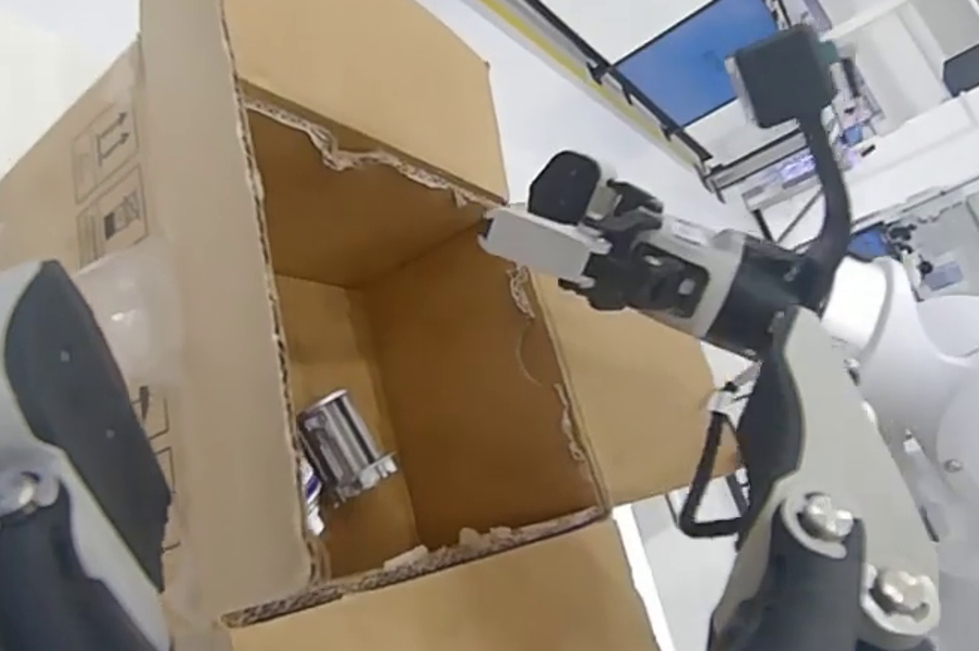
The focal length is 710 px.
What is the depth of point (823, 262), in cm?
29.9
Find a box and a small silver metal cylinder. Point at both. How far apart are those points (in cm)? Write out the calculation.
Box: at (292, 130), depth ≈ 37.8 cm
Small silver metal cylinder: at (338, 445), depth ≈ 46.1 cm
Difference across the image ≈ 18.8 cm
Depth difference = 46.1 - 37.8 = 8.3 cm
Total distance = sqrt(difference across the image^2 + depth difference^2) = sqrt(18.8^2 + 8.3^2) = 20.6 cm
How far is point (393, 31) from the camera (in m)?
0.46
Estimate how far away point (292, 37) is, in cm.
37.8
